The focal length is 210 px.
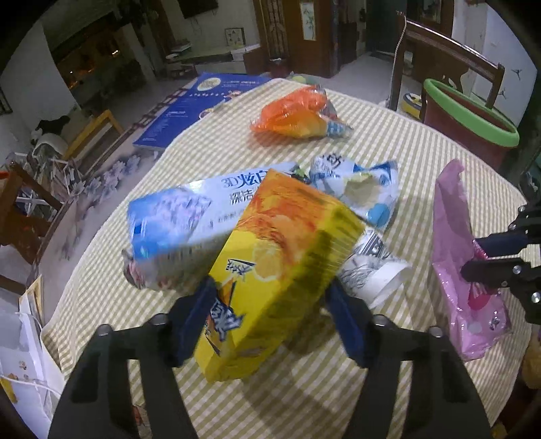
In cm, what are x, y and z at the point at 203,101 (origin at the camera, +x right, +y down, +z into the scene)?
(-13.3, -24.8, 33.9)

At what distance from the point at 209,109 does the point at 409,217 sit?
35.2 centimetres

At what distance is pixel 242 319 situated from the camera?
9.5cm

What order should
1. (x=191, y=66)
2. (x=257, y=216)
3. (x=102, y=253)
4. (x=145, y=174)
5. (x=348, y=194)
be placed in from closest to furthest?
(x=257, y=216), (x=348, y=194), (x=102, y=253), (x=145, y=174), (x=191, y=66)

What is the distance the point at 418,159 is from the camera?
0.216 meters

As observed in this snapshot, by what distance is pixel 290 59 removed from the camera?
181.1 centimetres

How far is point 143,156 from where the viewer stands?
30.4cm

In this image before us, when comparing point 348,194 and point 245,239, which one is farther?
point 348,194

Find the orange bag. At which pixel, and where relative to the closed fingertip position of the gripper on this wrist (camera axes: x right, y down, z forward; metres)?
[298,117], offset (0.032, -0.164, 0.086)

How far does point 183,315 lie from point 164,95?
329.1 cm

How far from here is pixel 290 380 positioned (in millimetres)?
133

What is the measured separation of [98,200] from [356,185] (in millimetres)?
397

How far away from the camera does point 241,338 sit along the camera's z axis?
9.3cm

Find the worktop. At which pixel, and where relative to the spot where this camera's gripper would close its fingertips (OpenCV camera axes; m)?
(304, 388), offset (0.027, 0.094, -0.002)

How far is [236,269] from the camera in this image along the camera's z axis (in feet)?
0.352

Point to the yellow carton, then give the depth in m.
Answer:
[281,270], 0.091 m

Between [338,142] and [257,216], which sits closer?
[257,216]

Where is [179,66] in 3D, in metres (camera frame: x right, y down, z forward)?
(-1.429, -2.534, 2.280)

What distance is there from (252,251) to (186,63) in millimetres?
3449

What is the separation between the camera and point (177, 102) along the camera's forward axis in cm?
36.2
